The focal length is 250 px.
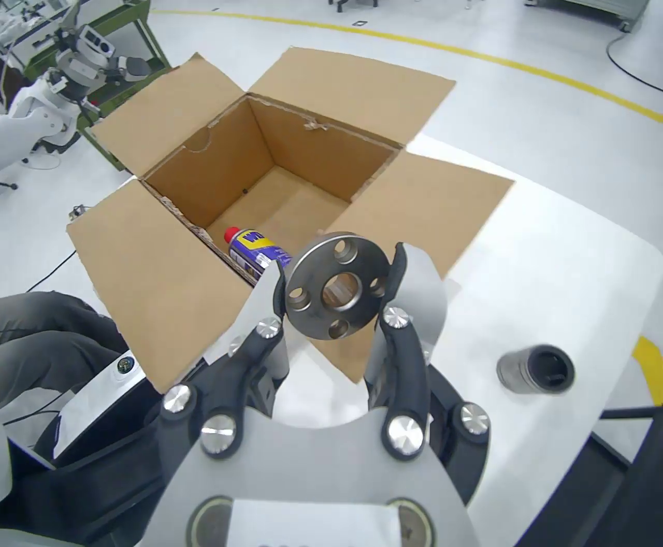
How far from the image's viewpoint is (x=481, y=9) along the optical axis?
2151 millimetres

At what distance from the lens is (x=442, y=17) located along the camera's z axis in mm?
2138

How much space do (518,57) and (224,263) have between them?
2.650 meters

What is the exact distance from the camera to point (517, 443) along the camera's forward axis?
0.882 feet

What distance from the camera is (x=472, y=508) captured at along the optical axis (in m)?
0.251

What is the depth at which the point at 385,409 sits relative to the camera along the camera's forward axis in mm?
64

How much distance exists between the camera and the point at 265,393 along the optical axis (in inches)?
3.33

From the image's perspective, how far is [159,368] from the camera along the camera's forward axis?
0.686 feet

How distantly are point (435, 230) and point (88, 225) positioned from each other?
0.429m

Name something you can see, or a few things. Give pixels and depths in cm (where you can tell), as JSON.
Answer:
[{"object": "table", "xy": [543, 258], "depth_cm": 35.7}, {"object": "steel flange disc", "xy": [335, 285]}, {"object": "can", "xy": [256, 250], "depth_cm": 37.3}, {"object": "box", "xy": [154, 280], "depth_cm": 25.8}, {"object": "short metal cylinder", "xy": [535, 368], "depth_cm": 24.6}]

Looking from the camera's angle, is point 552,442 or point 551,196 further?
point 551,196

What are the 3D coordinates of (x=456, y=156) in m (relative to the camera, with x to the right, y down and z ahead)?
(0.259, -0.212, 0.477)

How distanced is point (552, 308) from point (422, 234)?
0.880ft

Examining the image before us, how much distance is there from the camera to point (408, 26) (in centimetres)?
211.6

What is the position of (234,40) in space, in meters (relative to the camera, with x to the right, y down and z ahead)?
(-0.955, -2.332, 2.427)

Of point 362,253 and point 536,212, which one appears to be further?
point 536,212

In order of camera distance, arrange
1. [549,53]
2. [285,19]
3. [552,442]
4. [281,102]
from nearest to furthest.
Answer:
[552,442] < [281,102] < [549,53] < [285,19]

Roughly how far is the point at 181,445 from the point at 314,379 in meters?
0.308
